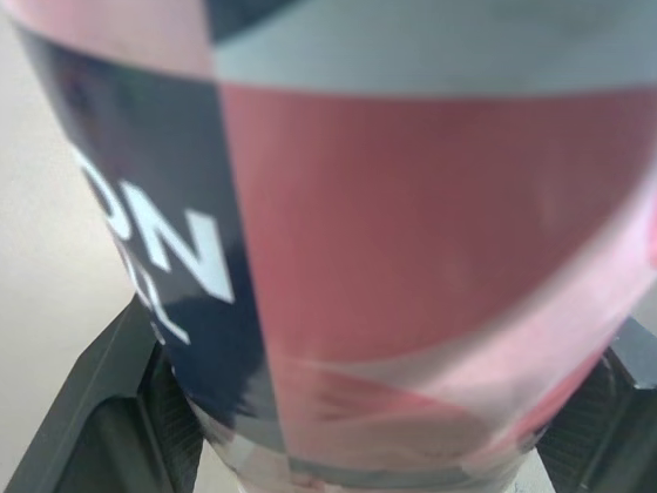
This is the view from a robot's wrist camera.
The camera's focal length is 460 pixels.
**Question:** Give me the depth of the surface at (176, 468). Report lengths in inches. No need to be exact. Return JSON.
**Answer:** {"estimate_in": 3}

**Question:** Does the surface at (404, 245) sit beyond the 1 inch mark from the camera? Return JSON.
**Answer:** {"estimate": true}

**Question:** How much distance lies between the surface at (474, 1) and the surface at (341, 259), point to point, in inches? No need to be exact. Return JSON.
**Answer:** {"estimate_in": 1}

**Question:** i need the depth for the surface at (341, 259)
Report lengths in inches. No need to be exact. Return JSON.
**Answer:** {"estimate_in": 2}

**Question:** Depth to the surface at (221, 143), please. Report lengths in inches. No need to be exact. Return JSON.
**Answer:** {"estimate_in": 2}

